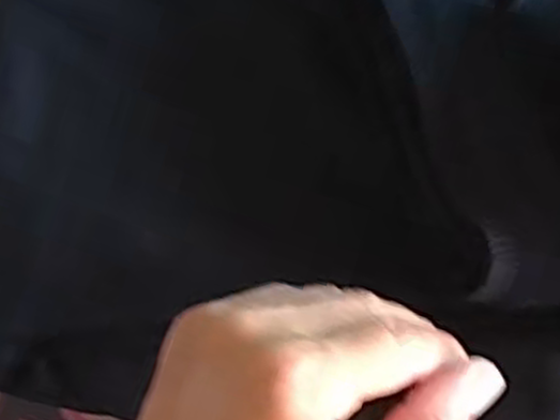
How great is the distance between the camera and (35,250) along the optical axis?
371 millimetres

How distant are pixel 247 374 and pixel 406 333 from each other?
5.3 cm

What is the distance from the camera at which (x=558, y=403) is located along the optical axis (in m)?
0.351

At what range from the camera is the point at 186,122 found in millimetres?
403

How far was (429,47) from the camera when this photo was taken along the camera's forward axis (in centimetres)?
34.3

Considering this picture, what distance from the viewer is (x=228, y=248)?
1.319 ft

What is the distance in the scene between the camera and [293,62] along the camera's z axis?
41.5 centimetres

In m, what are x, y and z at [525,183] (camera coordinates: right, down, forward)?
(0.099, -0.011, 0.338)

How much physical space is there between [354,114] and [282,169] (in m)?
0.046

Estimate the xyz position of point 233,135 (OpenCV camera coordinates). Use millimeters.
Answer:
(-23, -38, 408)

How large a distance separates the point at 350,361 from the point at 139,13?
23.8 cm

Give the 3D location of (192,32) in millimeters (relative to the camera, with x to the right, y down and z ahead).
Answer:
(-44, -90, 410)

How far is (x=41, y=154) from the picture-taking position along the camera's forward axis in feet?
1.252

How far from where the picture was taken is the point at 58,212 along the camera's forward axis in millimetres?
377

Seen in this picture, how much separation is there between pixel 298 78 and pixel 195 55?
53 millimetres

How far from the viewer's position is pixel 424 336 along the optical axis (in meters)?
0.265
